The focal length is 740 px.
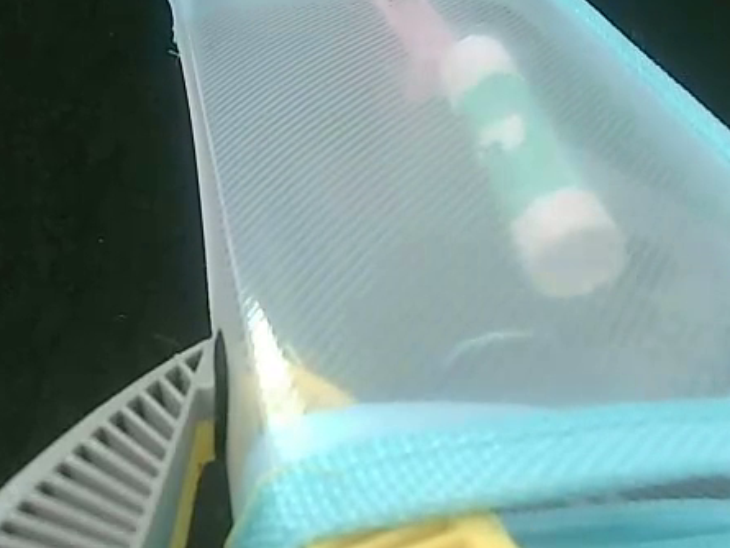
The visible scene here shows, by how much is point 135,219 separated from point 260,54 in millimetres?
68

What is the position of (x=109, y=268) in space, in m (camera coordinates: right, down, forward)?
(-0.078, -0.002, 0.223)

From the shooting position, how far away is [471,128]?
0.248 m

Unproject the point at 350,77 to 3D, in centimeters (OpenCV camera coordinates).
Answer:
(-0.5, -6.5, 24.7)

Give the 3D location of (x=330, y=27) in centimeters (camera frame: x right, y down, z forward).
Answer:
(-1.2, -8.5, 25.6)

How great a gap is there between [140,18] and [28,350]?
0.117 m

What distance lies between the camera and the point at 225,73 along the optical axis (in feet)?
0.780

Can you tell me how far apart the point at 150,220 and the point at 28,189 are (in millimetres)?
39

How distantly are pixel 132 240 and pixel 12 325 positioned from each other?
0.043 metres

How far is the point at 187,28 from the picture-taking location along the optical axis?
0.812ft

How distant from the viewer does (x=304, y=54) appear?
0.810 feet

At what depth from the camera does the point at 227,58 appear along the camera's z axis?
0.241m

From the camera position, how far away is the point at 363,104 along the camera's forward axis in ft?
0.795

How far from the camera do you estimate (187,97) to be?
23.9 centimetres

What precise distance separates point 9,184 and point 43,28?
0.057 meters

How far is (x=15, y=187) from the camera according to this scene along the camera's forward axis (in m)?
0.226

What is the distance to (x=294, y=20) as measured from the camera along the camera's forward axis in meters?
0.253
